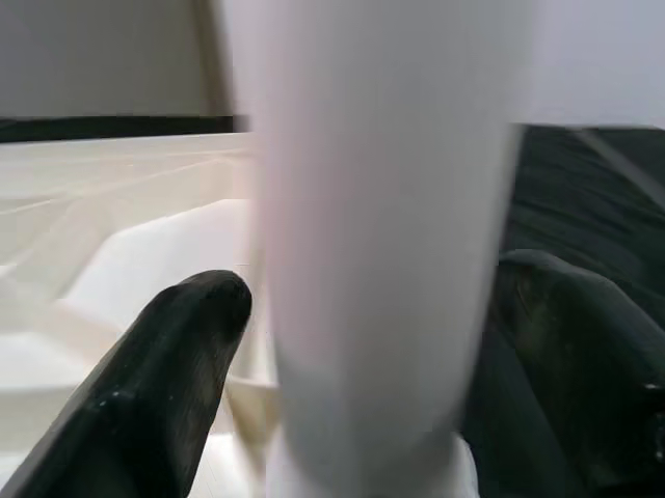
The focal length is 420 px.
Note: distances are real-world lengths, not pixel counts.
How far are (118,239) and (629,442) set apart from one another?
28.3 cm

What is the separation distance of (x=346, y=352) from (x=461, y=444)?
0.04 meters

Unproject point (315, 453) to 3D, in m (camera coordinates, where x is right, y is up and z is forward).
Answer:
(-0.003, -0.039, 0.079)

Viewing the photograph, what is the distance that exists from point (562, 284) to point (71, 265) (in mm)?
262

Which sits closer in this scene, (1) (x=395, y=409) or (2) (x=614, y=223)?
(1) (x=395, y=409)

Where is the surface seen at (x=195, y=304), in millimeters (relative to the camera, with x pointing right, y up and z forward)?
(-24, -11, 75)

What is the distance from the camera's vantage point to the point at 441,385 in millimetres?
71

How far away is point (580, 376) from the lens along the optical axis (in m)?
0.07

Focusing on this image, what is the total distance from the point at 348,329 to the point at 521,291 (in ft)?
0.12

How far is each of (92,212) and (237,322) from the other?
0.780ft

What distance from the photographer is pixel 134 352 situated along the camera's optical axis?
61mm

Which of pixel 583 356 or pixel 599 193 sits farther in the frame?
pixel 599 193

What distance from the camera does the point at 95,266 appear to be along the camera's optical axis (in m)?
0.25

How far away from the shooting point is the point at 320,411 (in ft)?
0.24

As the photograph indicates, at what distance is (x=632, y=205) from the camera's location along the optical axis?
0.32 metres

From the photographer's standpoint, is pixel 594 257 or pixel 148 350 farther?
pixel 594 257

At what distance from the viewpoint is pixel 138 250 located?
10.22 inches

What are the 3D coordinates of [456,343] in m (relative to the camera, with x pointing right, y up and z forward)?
(0.021, -0.017, 0.072)

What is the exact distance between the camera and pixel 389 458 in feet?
0.24

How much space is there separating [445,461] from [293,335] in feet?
0.12

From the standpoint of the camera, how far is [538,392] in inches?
3.02
